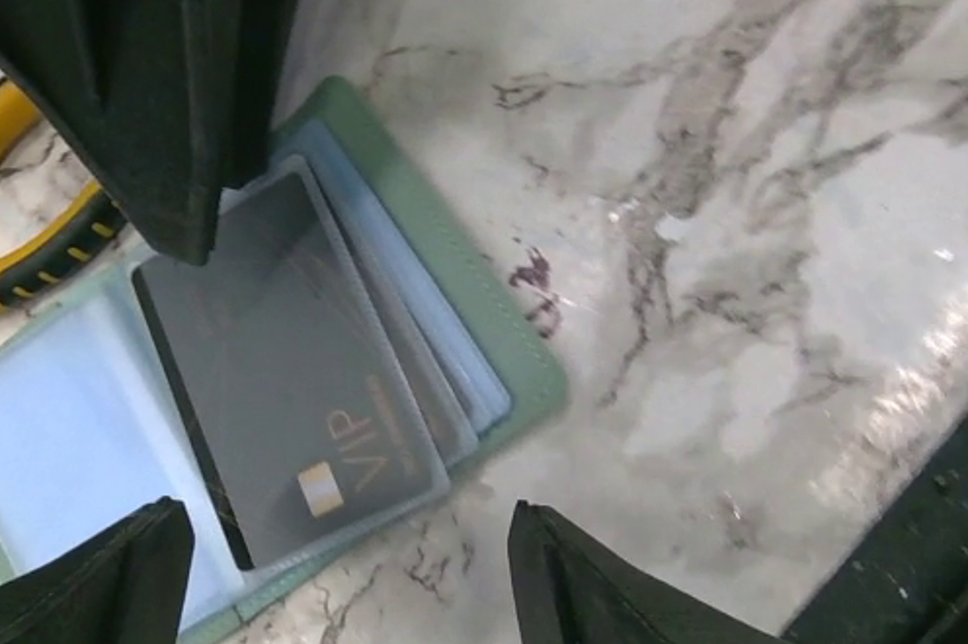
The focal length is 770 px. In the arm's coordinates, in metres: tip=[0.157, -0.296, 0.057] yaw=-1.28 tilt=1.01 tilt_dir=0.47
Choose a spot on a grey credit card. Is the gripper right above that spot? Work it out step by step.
Grey credit card: at (305, 426)
Spot straight below the gripper: (388, 522)
Offset right in the image ~ -0.020 m
Offset up in the image ~ 0.023 m
Image right, in the arm's axes = (cos(yaw), sin(yaw)) = (cos(-1.28), sin(-1.28)) = (0.287, -0.958)
Image up, in the arm's axes = (-sin(yaw), cos(yaw)) = (0.958, 0.287)
Move = offset right * image right + offset up * image up = -0.020 * (0.287, -0.958) + 0.023 * (0.958, 0.287) = (0.016, 0.026) m
New position = tip + move = (0.157, -0.296) + (0.016, 0.026) = (0.173, -0.270) m
Distance to move = sqrt(0.016**2 + 0.026**2) = 0.031 m
Lined up (within 0.02 m)? 0.031 >= 0.02, so no
